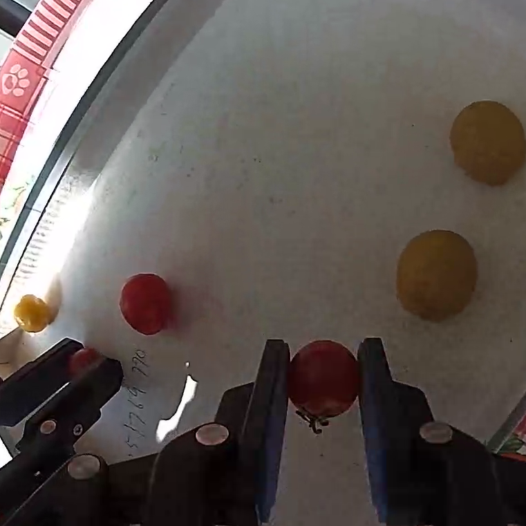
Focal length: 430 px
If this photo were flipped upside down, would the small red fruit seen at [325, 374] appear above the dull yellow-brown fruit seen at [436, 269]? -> yes
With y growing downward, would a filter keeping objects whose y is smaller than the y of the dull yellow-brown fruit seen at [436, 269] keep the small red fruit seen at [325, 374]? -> no
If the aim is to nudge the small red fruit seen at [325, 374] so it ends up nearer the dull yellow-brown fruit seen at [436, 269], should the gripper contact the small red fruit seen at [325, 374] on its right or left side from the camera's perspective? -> left
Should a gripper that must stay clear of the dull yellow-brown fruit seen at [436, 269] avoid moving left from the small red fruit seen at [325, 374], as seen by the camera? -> no
